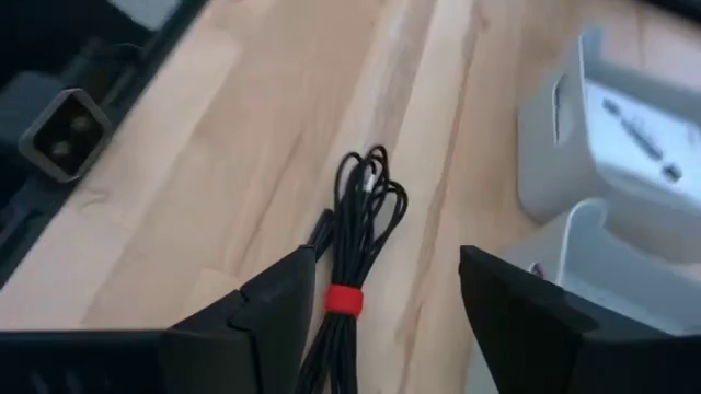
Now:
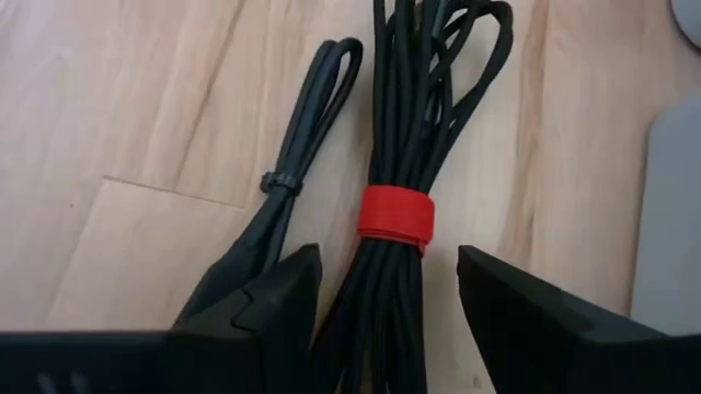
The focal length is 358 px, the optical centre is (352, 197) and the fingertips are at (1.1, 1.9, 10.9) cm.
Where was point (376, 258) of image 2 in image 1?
[329, 322]
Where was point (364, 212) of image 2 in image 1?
[328, 298]
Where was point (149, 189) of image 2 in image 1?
[225, 273]
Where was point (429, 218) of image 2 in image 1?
[360, 301]
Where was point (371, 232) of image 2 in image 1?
[331, 309]
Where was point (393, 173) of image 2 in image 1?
[344, 280]
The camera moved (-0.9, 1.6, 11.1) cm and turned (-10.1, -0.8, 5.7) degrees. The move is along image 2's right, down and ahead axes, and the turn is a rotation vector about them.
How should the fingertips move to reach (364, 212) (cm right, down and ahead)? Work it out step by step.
Same point in image 1: (328, 298)
Lens distortion: small, but there's too little parallax to triangulate reliably
Depth by eye ≈ 9.9 cm
Right of the camera = (x − centre x) × depth / focal length = (364 − 352) × 9.9 / 358 = 0.3 cm
Down from the camera = (y − centre y) × depth / focal length = (212 − 197) × 9.9 / 358 = 0.4 cm
From the fingertips = (right, down, depth) − fingertips = (0.3, 0.4, 9.9) − (1.1, 1.9, 10.9) = (-0.8, -1.5, -1.0) cm
If I closed now, would that point be between the fingertips? maybe
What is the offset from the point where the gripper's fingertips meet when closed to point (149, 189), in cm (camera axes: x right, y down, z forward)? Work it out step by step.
Same point in image 1: (225, 273)
Lens distortion: small
Without the rotation = (225, 273) rotated by (10.1, 0.8, -5.7) degrees = (238, 220)
Disparity in x = 238 − 149 = 89 px
Pixels from centre = 238 − 352 = -114 px
Depth = (focal length × move right − pixels from centre × move ahead) / disparity = (358 × (-0.9) − (-114) × 11.1) / 89 = (-322.2 − (-1265.4)) / 89 = 943.2 / 89 = 10.6 cm
Right of the camera = (x − centre x) × depth / focal length = (149 − 352) × 10.6 / 358 = -6.0 cm
Down from the camera = (y − centre y) × depth / focal length = (189 − 197) × 10.6 / 358 = -0.2 cm
From the fingertips = (right, down, depth) − fingertips = (-6.0, -0.2, 10.6) − (1.1, 1.9, 10.9) = (-7.1, -2.1, -0.3) cm
If I closed now, would that point be between the fingertips? no
